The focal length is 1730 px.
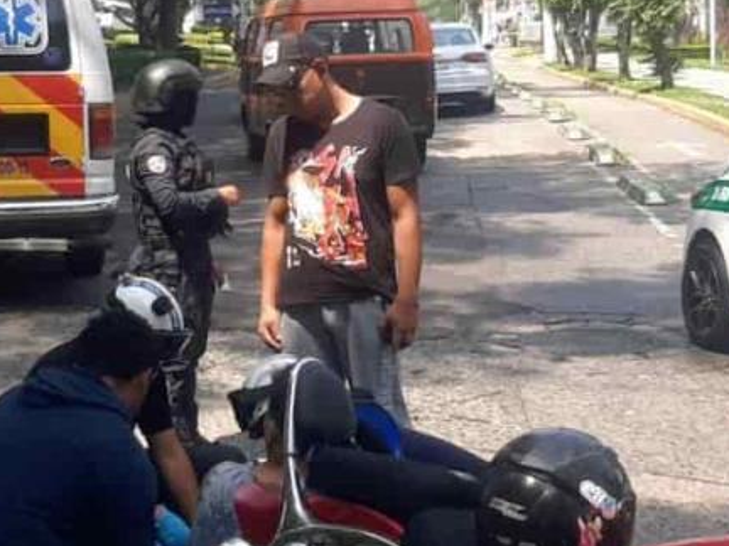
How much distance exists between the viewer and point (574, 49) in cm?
4676

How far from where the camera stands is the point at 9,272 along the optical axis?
12182 mm

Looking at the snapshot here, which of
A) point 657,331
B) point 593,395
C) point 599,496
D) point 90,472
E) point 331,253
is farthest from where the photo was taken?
point 657,331

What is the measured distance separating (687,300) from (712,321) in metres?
0.26

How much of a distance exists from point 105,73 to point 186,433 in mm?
4451

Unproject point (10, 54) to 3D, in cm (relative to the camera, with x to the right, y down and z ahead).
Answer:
(-215, -133, 1045)

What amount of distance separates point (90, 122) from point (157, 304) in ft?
20.1

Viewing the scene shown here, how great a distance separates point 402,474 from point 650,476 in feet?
11.4

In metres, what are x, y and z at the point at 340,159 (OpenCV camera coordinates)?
(-0.08, -0.38, 5.80)

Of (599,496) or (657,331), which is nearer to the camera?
(599,496)

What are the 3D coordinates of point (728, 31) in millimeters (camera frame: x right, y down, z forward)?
(11403, -7607, 55221)

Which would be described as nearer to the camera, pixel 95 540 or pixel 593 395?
pixel 95 540

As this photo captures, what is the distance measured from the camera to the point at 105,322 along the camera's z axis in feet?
14.4

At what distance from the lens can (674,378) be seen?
8909 millimetres

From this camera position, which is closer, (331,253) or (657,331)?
(331,253)

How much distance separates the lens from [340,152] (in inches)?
229

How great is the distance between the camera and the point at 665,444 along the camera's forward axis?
7.61 meters

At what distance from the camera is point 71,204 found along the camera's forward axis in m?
10.4

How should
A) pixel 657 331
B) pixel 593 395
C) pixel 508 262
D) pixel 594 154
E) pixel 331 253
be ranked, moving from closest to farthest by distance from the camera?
pixel 331 253, pixel 593 395, pixel 657 331, pixel 508 262, pixel 594 154

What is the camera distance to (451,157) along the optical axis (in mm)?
20948

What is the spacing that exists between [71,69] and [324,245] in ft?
16.7

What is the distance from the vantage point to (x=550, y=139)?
23283 millimetres

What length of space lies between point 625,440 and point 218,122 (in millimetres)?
21549
